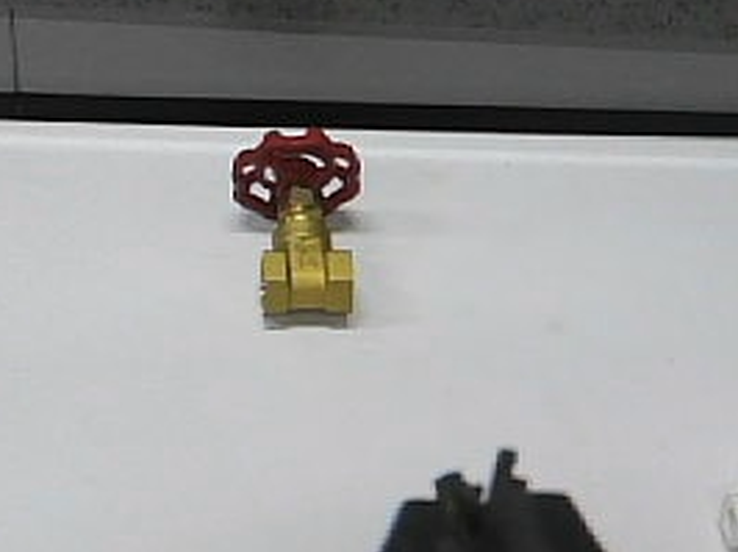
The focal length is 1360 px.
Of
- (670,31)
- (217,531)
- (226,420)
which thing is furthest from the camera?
(670,31)

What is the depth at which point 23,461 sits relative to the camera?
0.459 meters

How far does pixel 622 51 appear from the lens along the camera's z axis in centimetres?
62.0

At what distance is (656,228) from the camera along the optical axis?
589 mm

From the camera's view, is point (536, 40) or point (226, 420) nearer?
point (226, 420)

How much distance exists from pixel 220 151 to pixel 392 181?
77 millimetres

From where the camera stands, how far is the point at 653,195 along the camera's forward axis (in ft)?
1.993

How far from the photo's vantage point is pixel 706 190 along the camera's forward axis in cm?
61.5

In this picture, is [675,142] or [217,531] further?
[675,142]

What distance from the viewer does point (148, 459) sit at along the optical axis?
1.524 feet

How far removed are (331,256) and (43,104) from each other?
0.565 ft

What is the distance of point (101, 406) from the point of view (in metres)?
0.482

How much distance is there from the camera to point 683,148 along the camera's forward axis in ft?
2.097

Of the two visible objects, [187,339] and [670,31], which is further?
[670,31]

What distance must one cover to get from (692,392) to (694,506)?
0.058 m

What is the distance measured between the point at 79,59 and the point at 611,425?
11.04 inches

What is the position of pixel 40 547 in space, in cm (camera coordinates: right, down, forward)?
(-10.1, 8.4, 43.3)

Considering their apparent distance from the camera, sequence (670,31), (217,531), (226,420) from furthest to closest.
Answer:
(670,31), (226,420), (217,531)

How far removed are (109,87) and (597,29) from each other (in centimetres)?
21.7

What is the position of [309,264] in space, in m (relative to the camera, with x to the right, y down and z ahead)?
(-0.022, -0.004, 0.514)

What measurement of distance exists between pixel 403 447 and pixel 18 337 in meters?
0.146

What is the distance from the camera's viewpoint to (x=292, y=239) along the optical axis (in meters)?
0.521

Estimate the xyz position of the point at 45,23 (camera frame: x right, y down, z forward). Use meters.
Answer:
(-0.135, -0.106, 0.585)
